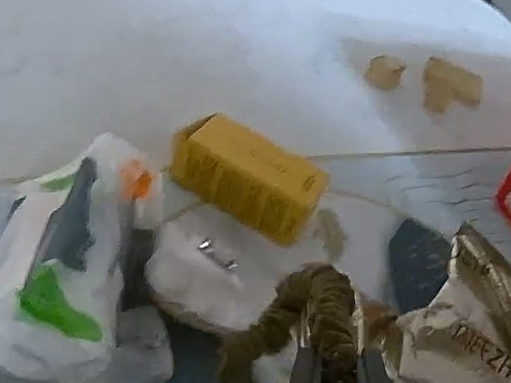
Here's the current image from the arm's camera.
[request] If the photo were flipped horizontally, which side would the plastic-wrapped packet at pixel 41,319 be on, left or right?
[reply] right
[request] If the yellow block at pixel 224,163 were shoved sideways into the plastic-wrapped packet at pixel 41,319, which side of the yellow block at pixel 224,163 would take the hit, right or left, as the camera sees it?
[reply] left
